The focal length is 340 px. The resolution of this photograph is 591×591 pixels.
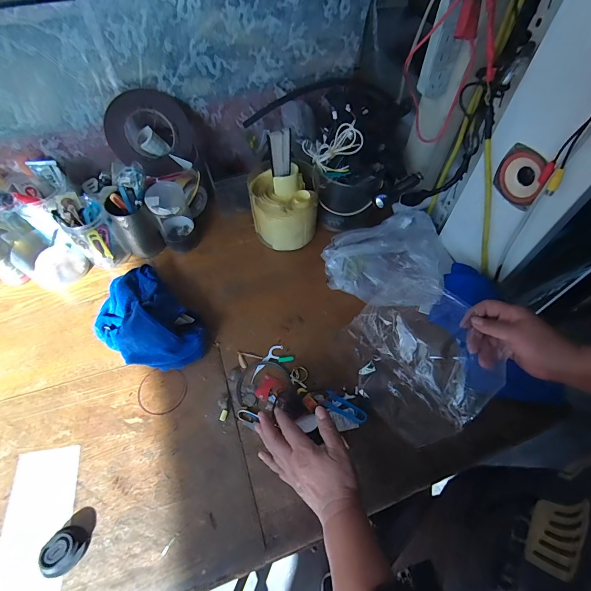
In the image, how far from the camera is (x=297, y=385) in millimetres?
521

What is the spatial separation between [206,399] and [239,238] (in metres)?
0.314

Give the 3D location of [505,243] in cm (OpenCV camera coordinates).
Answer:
(32.4, -8.0, 52.1)

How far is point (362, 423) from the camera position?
0.483 m

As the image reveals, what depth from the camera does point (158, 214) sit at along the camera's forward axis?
22.14 inches

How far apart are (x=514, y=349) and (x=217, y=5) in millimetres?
651

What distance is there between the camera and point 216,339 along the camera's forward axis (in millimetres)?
562

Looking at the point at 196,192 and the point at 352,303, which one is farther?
the point at 196,192

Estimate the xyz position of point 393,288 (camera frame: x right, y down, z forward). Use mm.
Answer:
(160, -12, 554)

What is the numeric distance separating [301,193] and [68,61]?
16.04 inches

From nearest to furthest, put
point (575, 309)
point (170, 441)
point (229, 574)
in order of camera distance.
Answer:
point (229, 574)
point (170, 441)
point (575, 309)

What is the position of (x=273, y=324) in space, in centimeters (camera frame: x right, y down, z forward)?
(-3.8, 4.9, 57.8)

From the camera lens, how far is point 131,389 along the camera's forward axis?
521 mm

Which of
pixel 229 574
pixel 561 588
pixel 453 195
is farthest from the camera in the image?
pixel 453 195

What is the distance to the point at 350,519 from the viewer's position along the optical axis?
0.338 m

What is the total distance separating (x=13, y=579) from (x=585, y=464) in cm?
60.5

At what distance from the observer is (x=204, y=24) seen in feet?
1.787

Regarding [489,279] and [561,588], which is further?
[489,279]

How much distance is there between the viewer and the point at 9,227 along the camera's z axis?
58.7cm

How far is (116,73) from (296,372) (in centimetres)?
56.6

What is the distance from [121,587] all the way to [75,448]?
0.610 feet

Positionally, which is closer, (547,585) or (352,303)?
(547,585)

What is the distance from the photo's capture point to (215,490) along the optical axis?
0.448 metres
